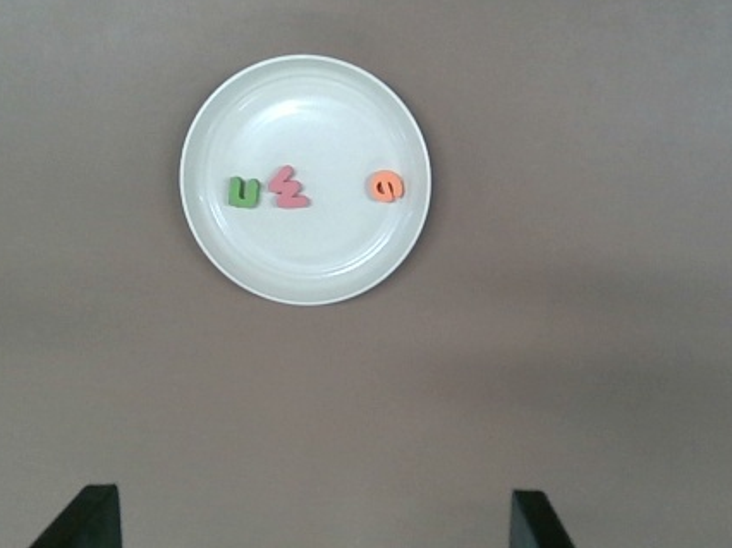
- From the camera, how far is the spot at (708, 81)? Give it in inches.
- The spot at (708, 81) is at a depth of 20.7 in.
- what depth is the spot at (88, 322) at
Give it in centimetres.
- The depth of the spot at (88, 322) is 57.8 cm.
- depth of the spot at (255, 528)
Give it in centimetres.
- The range from the camera to the spot at (255, 528) is 62.6 cm.
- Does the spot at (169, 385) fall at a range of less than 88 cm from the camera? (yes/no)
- Yes.
